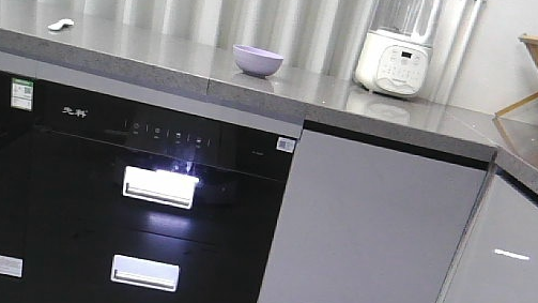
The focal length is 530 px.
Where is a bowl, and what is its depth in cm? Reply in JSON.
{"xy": [256, 61], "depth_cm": 137.2}
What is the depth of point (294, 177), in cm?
130.2
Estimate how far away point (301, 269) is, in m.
1.404
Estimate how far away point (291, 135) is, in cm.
126.2
